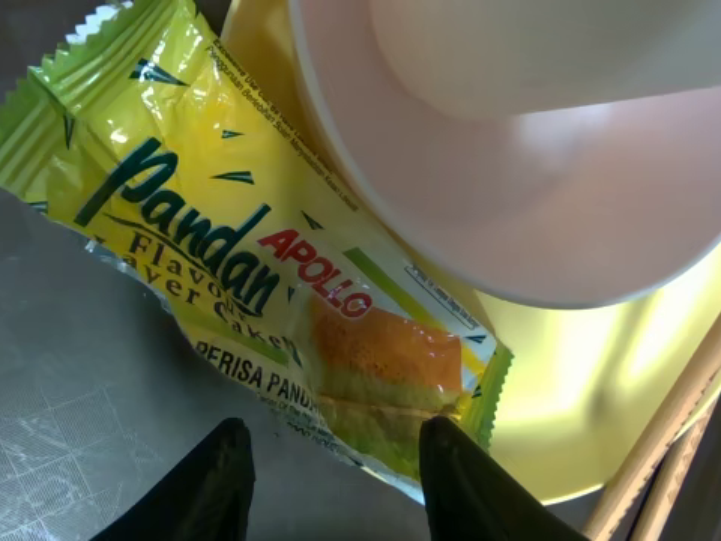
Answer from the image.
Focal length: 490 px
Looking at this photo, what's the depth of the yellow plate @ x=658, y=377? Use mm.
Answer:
163
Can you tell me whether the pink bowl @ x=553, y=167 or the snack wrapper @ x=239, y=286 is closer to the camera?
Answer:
snack wrapper
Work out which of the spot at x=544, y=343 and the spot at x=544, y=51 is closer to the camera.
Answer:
spot at x=544, y=51
